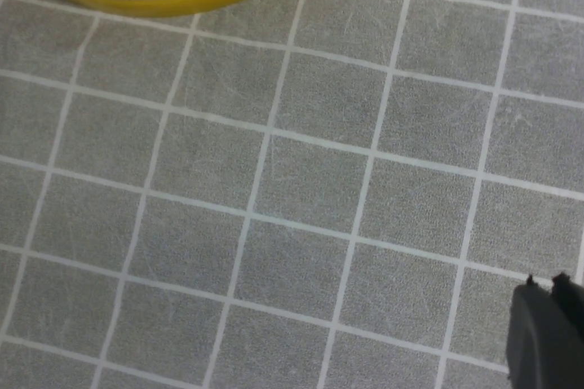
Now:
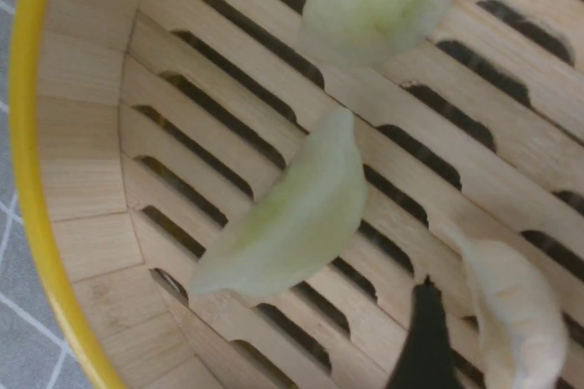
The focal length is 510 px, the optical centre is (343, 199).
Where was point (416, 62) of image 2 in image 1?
out of view
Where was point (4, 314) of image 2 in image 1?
out of view
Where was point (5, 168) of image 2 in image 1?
out of view
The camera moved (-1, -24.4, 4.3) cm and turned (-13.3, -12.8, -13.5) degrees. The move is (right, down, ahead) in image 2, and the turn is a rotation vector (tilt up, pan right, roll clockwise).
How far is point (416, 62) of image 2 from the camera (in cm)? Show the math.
In image 1: out of view, so can't triangulate
Estimated depth ~ 14.2 cm
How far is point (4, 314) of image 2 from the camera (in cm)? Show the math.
In image 1: out of view, so can't triangulate
Estimated depth ~ 23.0 cm
